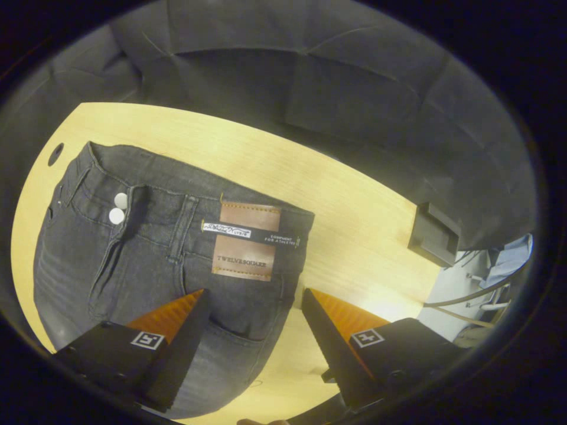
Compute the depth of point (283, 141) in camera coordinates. It's roughly 0.162 m from the lens.
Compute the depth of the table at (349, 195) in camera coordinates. It's roughly 0.154 m from the lens.
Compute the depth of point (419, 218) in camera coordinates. It's roughly 0.154 m from the lens.
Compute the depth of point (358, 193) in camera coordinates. It's roughly 0.155 m from the lens.
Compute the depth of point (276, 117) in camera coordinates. It's roughly 0.620 m from the lens.
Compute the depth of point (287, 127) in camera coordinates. It's roughly 0.683 m from the lens.
